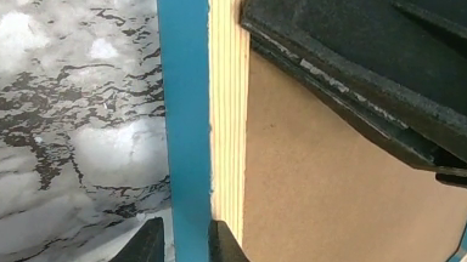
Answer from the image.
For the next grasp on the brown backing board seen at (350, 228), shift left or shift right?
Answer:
right
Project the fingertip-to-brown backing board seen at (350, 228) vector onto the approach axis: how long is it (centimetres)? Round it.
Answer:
6
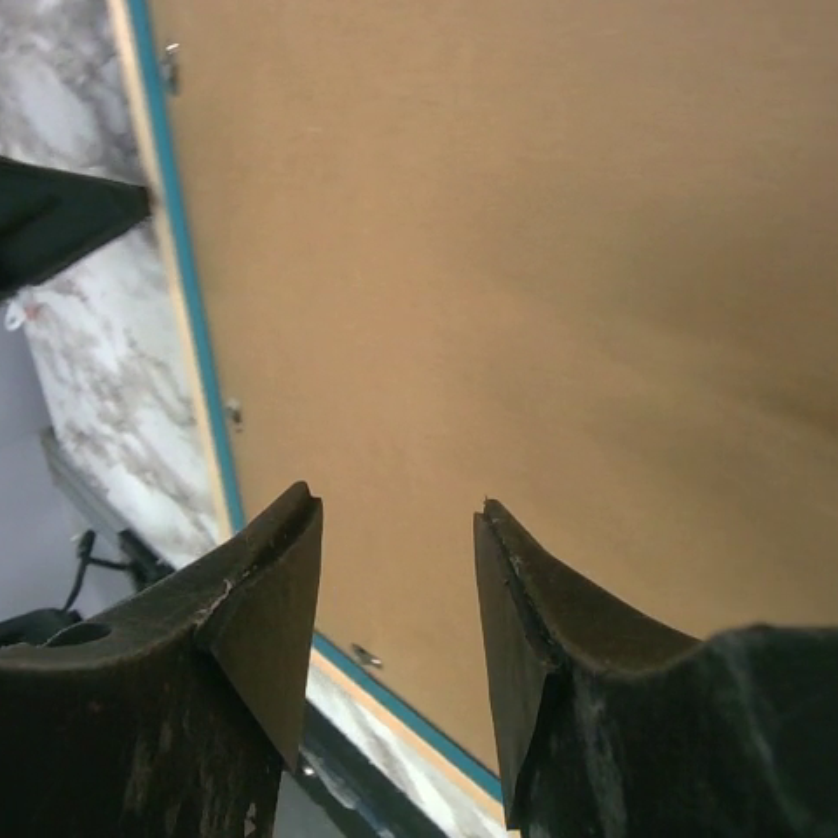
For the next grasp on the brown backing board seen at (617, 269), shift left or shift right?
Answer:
right
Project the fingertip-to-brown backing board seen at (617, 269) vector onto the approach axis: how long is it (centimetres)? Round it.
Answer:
6
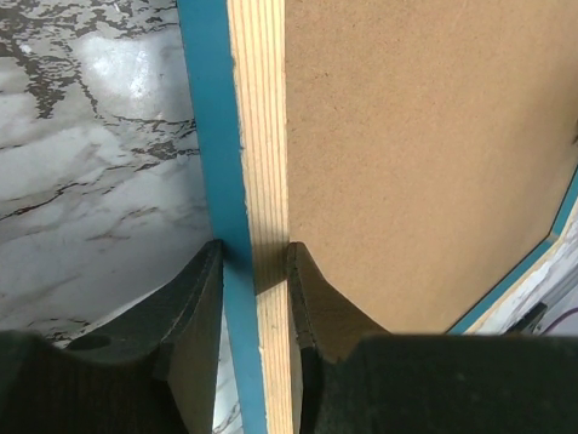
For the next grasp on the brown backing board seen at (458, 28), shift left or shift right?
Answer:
right
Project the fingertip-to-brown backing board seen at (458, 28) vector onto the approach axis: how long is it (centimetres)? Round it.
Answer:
8
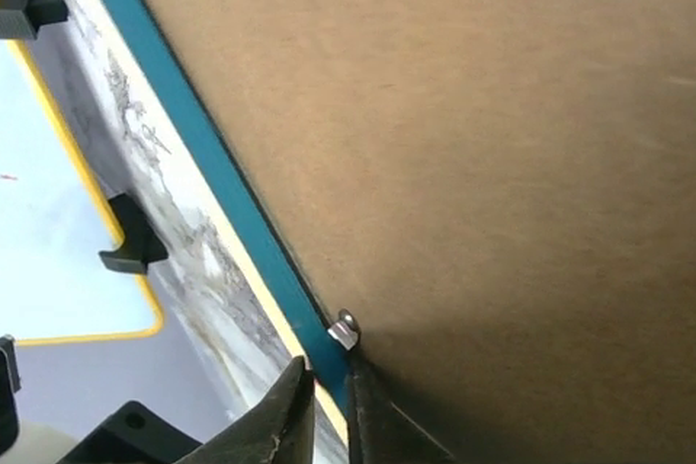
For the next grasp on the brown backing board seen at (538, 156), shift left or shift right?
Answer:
right
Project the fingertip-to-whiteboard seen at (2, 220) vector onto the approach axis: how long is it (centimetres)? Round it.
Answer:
17
